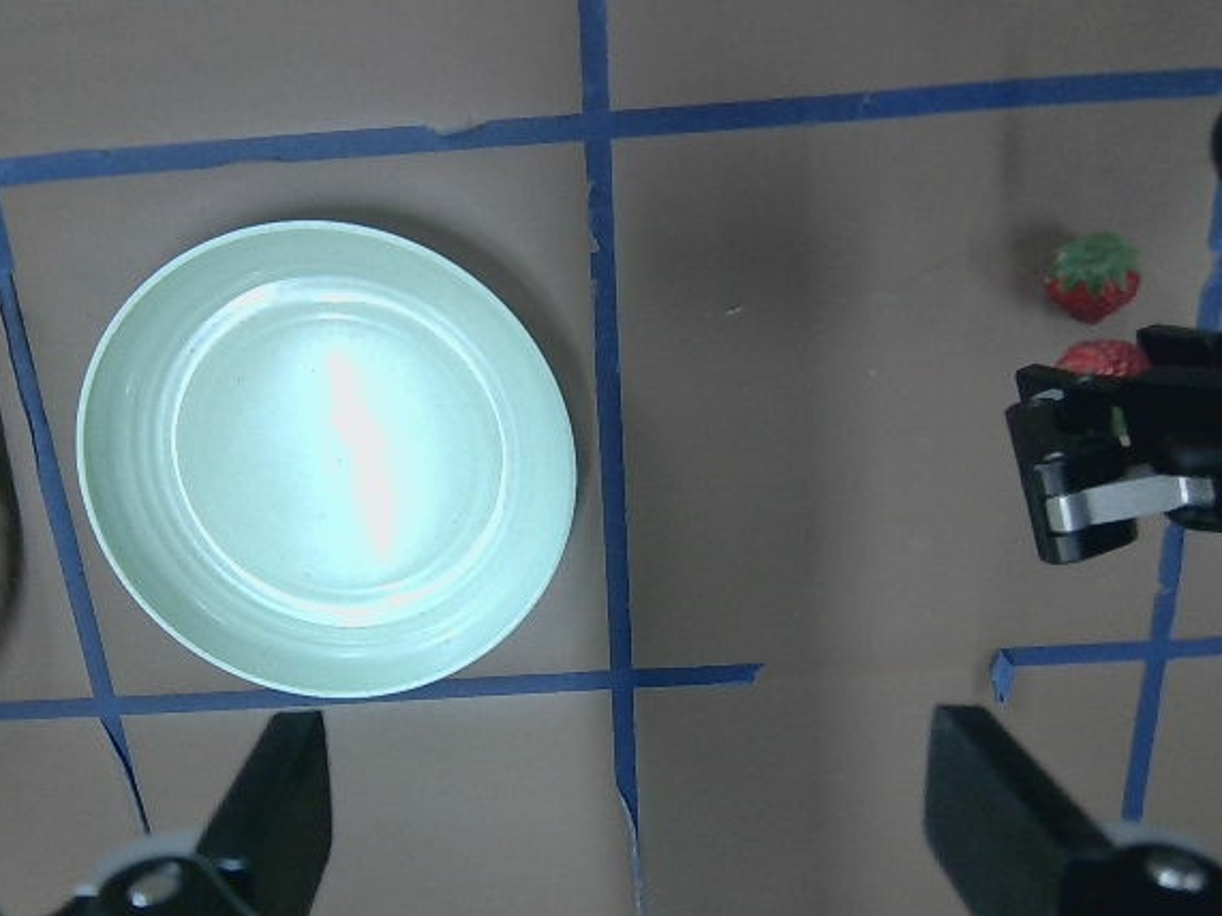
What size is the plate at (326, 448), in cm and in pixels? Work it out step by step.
Physical size ≈ 19.6 cm
Opposite edges: (78, 459), (574, 459)
Size in the image = 574 - 78 = 496 px
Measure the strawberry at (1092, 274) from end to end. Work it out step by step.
Physical size ≈ 3.1 cm
Opposite edges: (1055, 256), (1134, 295)
Size in the image = √((1134 - 1055)² + (295 - 256)²) = 88 px
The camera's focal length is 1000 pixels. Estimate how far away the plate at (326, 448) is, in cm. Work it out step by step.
Distance = focal length · physical size / size in the image = 1000 · 19.6 / 496 = 39.5 cm
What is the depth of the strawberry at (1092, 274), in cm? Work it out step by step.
Distance = focal length · physical size / size in the image = 1000 · 3.1 / 88 = 35.2 cm
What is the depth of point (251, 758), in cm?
12.7
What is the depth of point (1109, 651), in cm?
44.4
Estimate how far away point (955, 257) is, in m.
0.388
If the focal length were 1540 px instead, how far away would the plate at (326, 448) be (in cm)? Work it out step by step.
Distance = focal length · physical size / size in the image = 1540 · 19.6 / 496 = 60.9 cm
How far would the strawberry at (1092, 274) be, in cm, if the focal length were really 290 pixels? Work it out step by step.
Distance = focal length · physical size / size in the image = 290 · 3.1 / 88 = 10.2 cm
